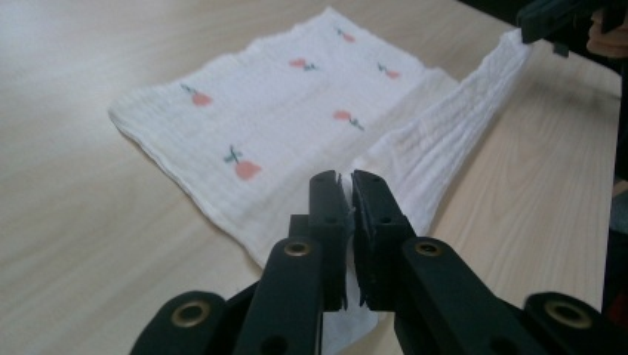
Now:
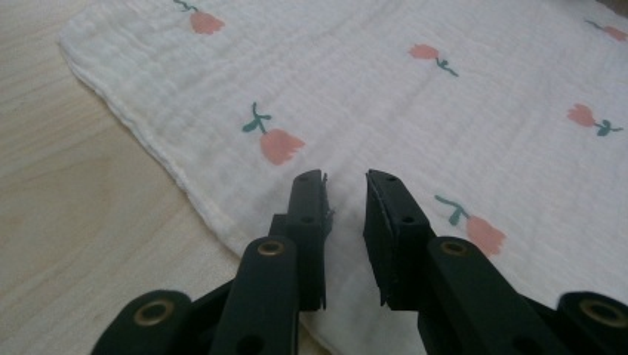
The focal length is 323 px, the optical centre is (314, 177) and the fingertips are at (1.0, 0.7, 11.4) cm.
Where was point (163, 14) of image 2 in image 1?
[175, 94]
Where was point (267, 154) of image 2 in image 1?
[239, 175]
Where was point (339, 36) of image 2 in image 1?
[287, 106]
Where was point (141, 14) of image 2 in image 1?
[161, 95]
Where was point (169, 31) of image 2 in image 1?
[179, 105]
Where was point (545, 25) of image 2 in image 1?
[425, 99]
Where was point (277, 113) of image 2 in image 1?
[246, 152]
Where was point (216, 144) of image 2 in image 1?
[208, 168]
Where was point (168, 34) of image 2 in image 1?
[178, 106]
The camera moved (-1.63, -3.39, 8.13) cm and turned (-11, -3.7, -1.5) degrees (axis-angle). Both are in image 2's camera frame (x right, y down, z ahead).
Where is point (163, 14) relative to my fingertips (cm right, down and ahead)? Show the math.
In image 1: (175, 94)
Lens distortion: small
Without the rotation = (175, 94) rotated by (11, 3.7, 1.5) degrees = (193, 23)
Shift in x = 193 − 163 = 30 px
Pixels from centre = 193 − 314 = -121 px
Depth = (focal length × move right − pixels from centre × move ahead) / shift = (323 × (-1.63) − (-121) × 8.13) / 30 = (-526.49 − (-983.73)) / 30 = 457.24 / 30 = 15.2 cm
Right of the camera ≈ -7.2 cm
Down from the camera ≈ -7.8 cm
From the fingertips = (right, down, depth) − fingertips = (-7.2, -7.8, 15.2) − (1.0, 0.7, 11.4) = (-8.2, -8.5, 3.8) cm
Would closing now pinch that exact spot? no
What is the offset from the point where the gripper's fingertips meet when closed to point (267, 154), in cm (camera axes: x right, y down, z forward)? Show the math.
In image 1: (239, 175)
Lens distortion: small
Without the rotation = (239, 175) rotated by (11, 3.7, 1.5) degrees = (260, 111)
Shift in y = 111 − 154 = -43 px
Pixels from centre = 111 − 177 = -66 px
Depth = (focal length × move down − pixels from centre × move ahead) / shift = (323 × (-3.39) − (-66) × 8.13) / (-43) = (-1094.97 − (-536.58)) / (-43) = -558.39 / (-43) = 13.0 cm
Right of the camera = (x − centre x) × depth / focal length = (267 − 314) × 13.0 / 323 = -1.9 cm
Down from the camera = (y − centre y) × depth / focal length = (154 − 177) × 13.0 / 323 = -0.9 cm
From the fingertips = (right, down, depth) − fingertips = (-1.9, -0.9, 13.0) − (1.0, 0.7, 11.4) = (-2.9, -1.6, 1.6) cm
Would closing now pinch that exact spot? no
